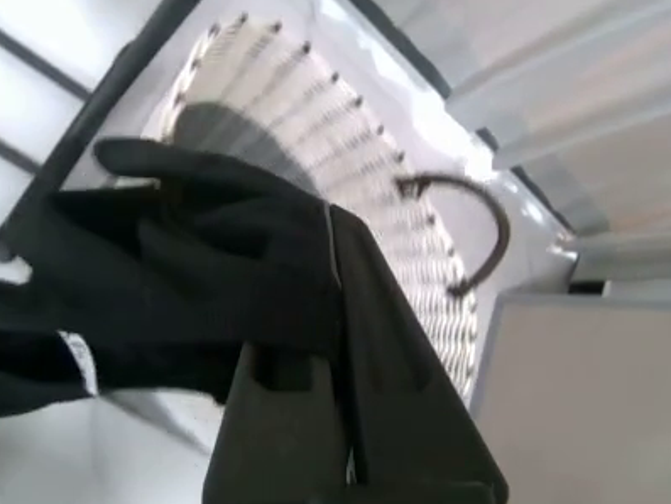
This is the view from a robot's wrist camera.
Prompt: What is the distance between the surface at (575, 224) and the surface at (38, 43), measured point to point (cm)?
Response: 137.5cm

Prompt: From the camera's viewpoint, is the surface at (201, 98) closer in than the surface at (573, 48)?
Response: Yes

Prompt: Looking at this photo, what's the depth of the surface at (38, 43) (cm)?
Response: Around 76.8cm.

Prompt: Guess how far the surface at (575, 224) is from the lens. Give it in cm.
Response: About 157.2cm from the camera.

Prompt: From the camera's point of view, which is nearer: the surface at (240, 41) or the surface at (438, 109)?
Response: the surface at (240, 41)

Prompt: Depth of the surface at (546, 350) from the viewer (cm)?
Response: 125.0cm from the camera.

